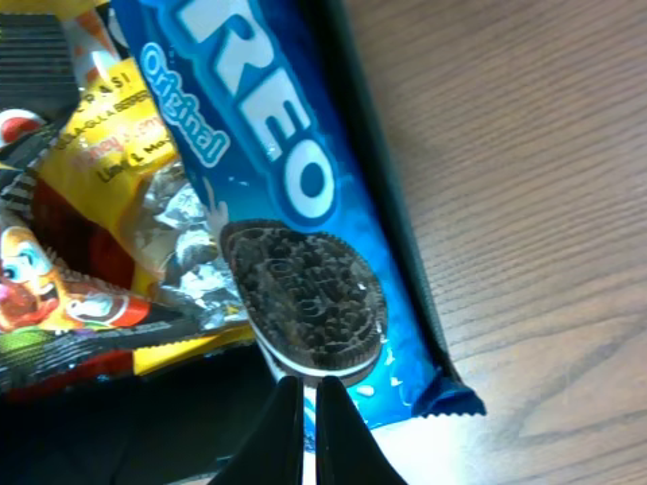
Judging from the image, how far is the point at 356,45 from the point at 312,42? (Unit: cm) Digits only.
7.5
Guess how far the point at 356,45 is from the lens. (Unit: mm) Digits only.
172
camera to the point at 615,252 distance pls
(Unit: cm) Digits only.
20.8
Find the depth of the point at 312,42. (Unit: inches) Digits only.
4.1
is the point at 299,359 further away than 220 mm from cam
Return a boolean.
False
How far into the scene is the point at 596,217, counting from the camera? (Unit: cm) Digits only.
20.2
